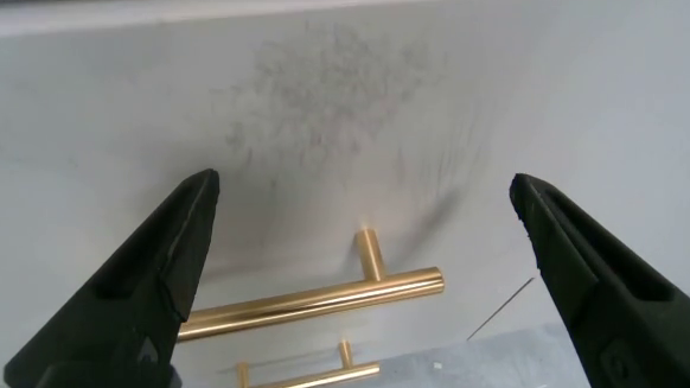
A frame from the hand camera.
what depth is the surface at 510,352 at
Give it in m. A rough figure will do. 0.59 m
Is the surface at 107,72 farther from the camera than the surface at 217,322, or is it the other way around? the surface at 217,322
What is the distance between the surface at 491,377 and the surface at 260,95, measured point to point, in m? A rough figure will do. 0.59 m
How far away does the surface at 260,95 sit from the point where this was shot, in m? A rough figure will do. 0.13 m
